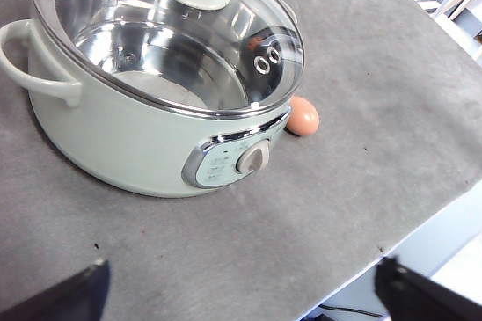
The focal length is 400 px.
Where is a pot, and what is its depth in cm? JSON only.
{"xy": [125, 129], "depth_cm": 30.3}
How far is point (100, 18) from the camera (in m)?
0.396
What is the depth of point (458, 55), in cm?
87.4
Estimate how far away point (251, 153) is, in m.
0.349
